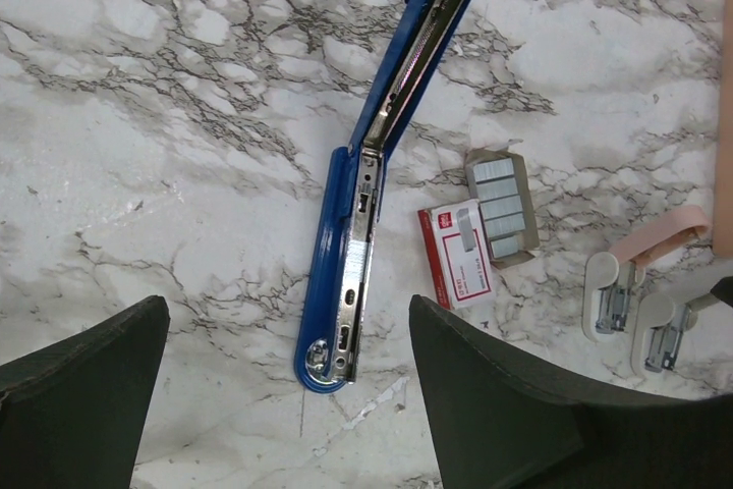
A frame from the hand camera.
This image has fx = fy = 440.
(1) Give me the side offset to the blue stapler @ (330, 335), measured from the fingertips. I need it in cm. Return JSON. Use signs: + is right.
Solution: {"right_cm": 2.0}
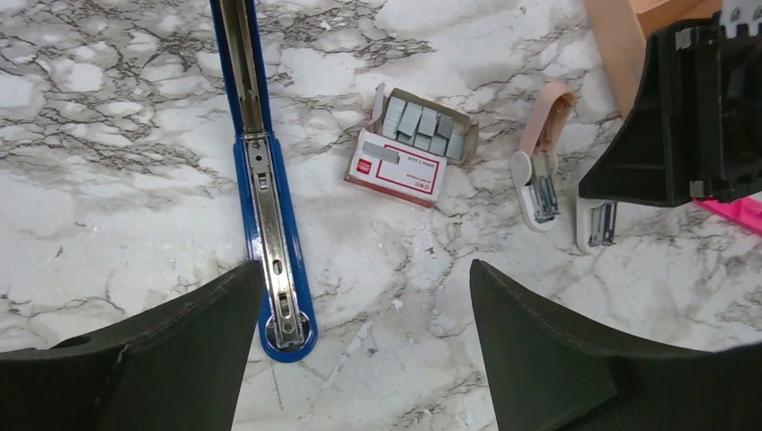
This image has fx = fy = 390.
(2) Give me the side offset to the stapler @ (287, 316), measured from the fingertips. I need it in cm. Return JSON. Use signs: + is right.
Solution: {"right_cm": -4.9}
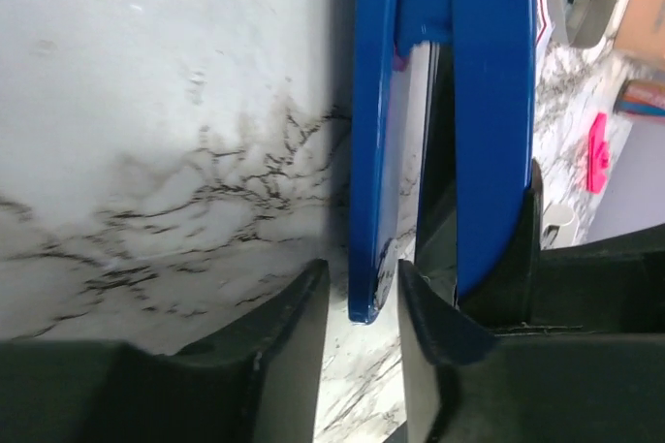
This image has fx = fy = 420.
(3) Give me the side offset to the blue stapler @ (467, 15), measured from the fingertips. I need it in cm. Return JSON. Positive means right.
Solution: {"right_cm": 2.9}
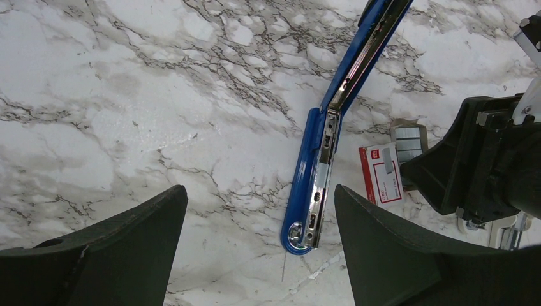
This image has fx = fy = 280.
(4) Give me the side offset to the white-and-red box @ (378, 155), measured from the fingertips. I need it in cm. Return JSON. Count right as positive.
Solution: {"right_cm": 12.2}
